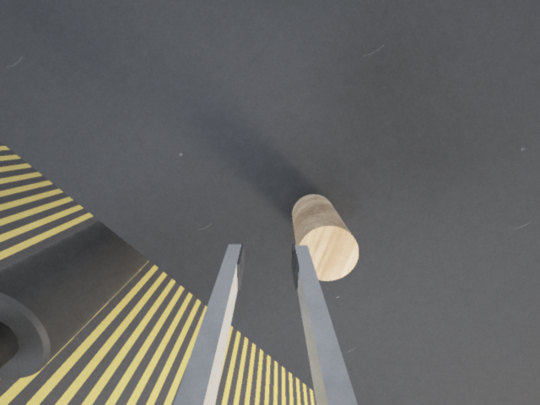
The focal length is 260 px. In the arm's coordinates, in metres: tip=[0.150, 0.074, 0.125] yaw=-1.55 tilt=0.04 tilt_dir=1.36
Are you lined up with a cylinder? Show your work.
Cylinder: pixel (324, 237)
Spot straight below the gripper: (272, 208)
Offset right in the image ≈ 0.027 m
Offset up in the image ≈ 0.005 m (measured parallel to the ground, though from here the point appears below the landing spot)
Image right, in the arm's axes = (cos(yaw), sin(yaw)) = (cos(-1.55), sin(-1.55)) = (0.021, -1.000)
Image up, in the arm's axes = (-sin(yaw), cos(yaw)) = (1.000, 0.021)
Move = offset right · image right + offset up · image up = 0.027 · (0.021, -1.000) + 0.005 · (1.000, 0.021) = (0.006, -0.027) m
New position = tip + move = (0.150, 0.074) + (0.006, -0.027) = (0.156, 0.047) m
Length of the move = √(0.006² + (-0.027)²) = 0.028 m
Lined up (within 0.02 m)? 0.028 ≥ 0.02, so no
